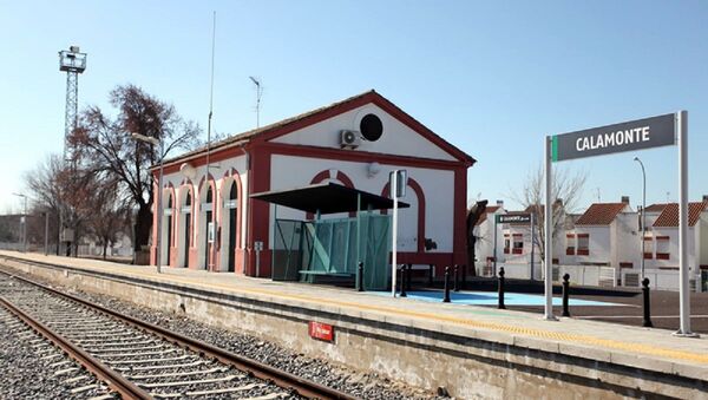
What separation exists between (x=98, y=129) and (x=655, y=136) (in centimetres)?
4807

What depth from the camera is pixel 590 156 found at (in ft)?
34.5

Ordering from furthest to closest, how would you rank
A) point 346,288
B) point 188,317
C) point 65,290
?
point 65,290 → point 346,288 → point 188,317

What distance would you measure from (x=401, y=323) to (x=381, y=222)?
10959 mm

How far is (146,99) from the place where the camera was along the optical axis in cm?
5406

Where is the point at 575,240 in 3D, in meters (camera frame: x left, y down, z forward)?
(-20.70, 3.75, 67.81)

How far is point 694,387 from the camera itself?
627cm

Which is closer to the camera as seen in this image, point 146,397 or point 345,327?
point 146,397

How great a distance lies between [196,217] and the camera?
118 ft

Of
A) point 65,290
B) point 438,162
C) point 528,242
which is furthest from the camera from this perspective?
point 528,242

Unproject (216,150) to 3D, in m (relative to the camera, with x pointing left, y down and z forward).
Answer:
(6.28, -2.26, 33.09)

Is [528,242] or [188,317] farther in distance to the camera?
[528,242]

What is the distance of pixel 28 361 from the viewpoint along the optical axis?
37.3ft

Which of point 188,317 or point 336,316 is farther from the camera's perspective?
point 188,317

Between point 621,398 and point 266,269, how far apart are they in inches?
902

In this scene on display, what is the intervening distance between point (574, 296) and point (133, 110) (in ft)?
130

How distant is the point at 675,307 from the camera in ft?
62.1

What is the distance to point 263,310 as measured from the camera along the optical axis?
46.2ft

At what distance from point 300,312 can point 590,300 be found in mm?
11828

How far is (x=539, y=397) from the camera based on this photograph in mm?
7770

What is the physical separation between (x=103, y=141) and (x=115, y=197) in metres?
4.14

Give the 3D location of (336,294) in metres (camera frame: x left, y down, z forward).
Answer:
(0.42, 2.32, 17.84)

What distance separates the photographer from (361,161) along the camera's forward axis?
32.6 metres
